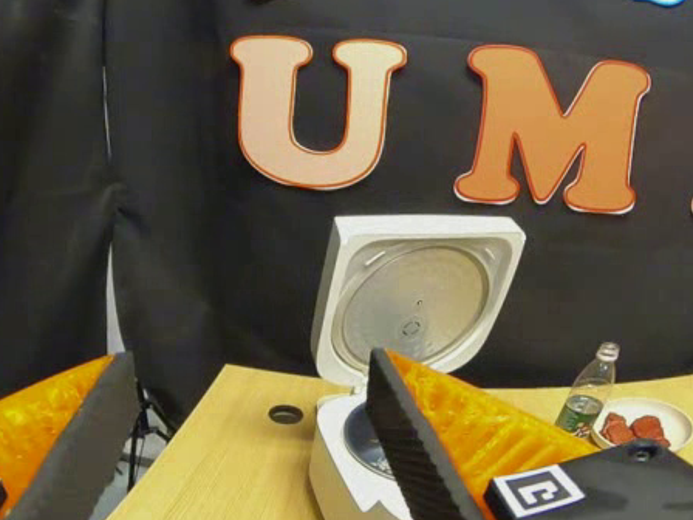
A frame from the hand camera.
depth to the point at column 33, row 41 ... 64.9 centimeters
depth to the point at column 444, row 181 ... 87.5 centimeters
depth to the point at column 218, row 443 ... 72.6 centimeters
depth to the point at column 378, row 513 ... 40.6 centimeters
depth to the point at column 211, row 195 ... 102.3 centimeters
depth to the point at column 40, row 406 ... 10.8 centimeters
